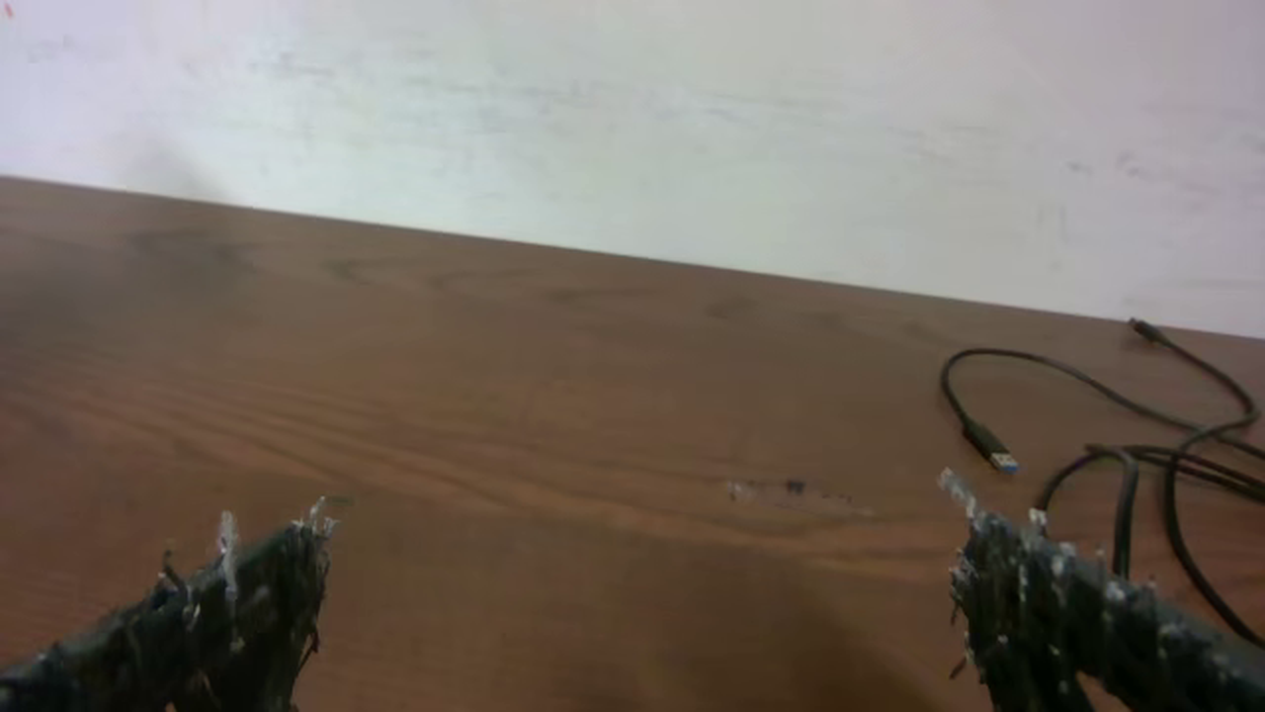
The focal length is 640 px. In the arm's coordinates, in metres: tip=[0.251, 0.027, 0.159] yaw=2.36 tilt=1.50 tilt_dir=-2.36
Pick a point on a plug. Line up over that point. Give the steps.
Plug: pixel (993, 453)
Spot straight below the gripper: below the image
Error right in the image: about 0.234 m
Error up in the image: about 0.251 m
Image right, in the arm's axes = (cos(yaw), sin(yaw)) = (cos(2.36), sin(2.36)) = (-0.710, 0.704)
Image up, in the arm's axes = (-sin(yaw), cos(yaw)) = (-0.704, -0.710)
Move = error right * image right + error up * image up = 0.234 * (-0.710, 0.704) + 0.251 * (-0.704, -0.710) = (-0.343, -0.013) m
Goal = tip + move = (0.251, 0.027) + (-0.343, -0.013) = (-0.092, 0.014) m
Length of the move = sqrt((-0.343)^2 + (-0.013)^2) = 0.343 m
Lined up before the move (within 0.02 m)? 0.343 >= 0.02, so no
